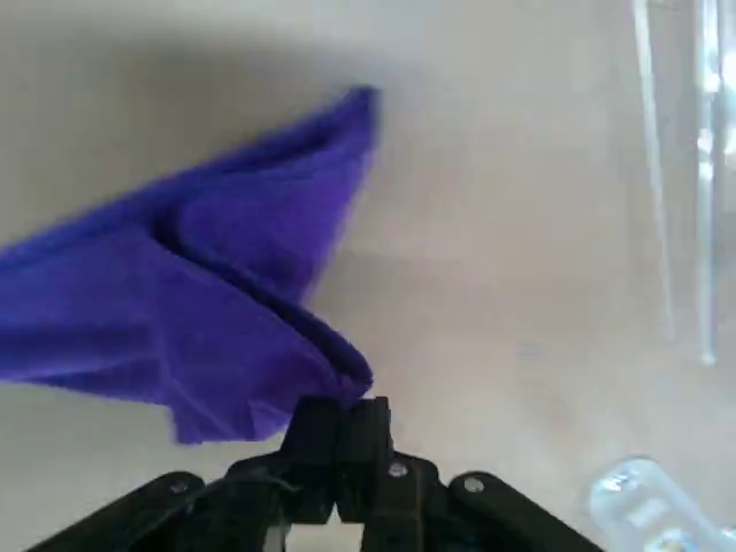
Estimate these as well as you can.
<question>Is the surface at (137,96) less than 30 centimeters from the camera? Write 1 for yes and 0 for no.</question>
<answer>1</answer>
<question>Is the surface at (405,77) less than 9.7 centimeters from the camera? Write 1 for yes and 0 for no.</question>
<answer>0</answer>
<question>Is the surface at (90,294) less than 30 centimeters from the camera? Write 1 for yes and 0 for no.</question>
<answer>1</answer>
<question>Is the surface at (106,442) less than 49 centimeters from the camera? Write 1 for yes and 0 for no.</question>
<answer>1</answer>
